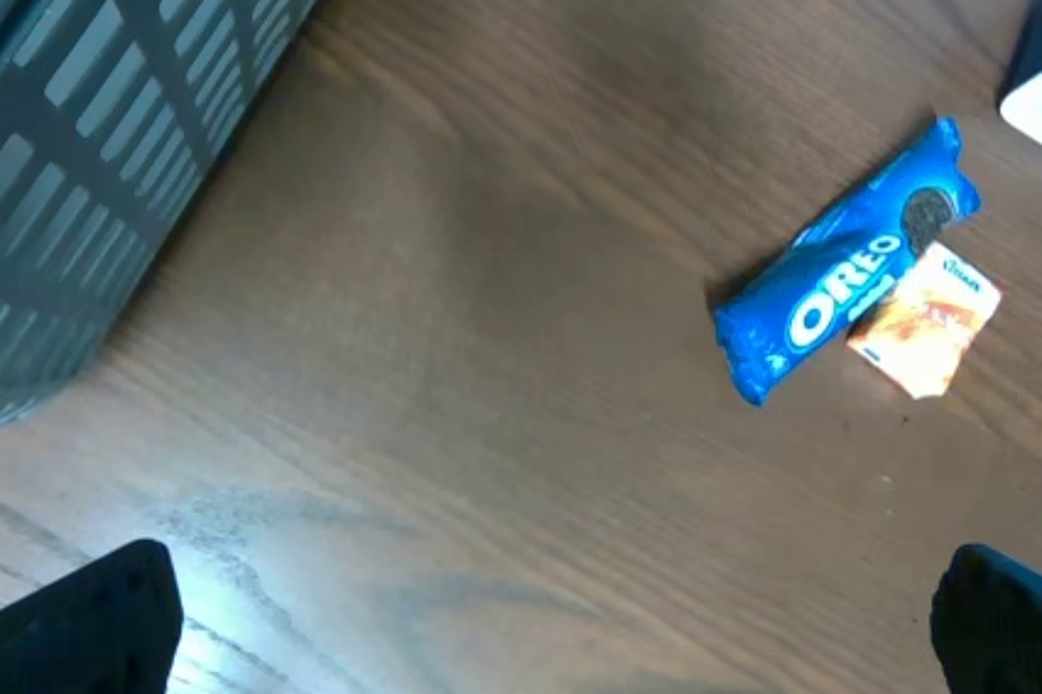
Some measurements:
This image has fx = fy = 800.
A gripper closing on the blue packet needs an opening of about 6 cm.
The blue packet appears at a camera distance of 41 cm.
